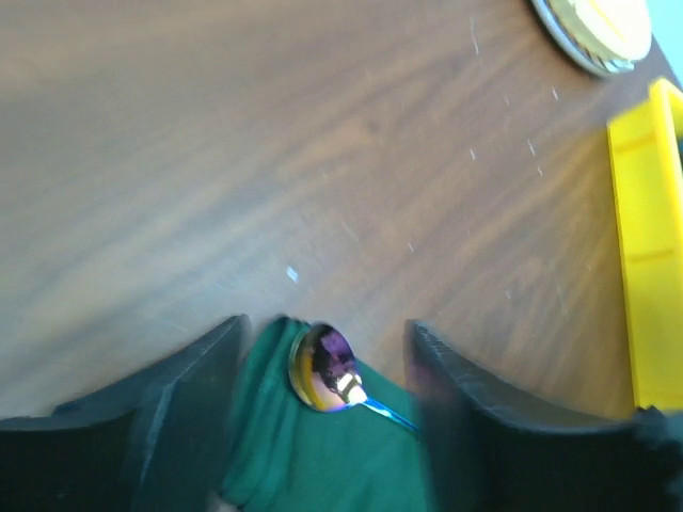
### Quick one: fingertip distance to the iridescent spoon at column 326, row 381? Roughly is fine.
7cm

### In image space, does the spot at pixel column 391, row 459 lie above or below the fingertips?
Below

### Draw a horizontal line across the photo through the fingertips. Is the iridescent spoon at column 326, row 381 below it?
Yes

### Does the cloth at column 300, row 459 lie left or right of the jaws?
Left

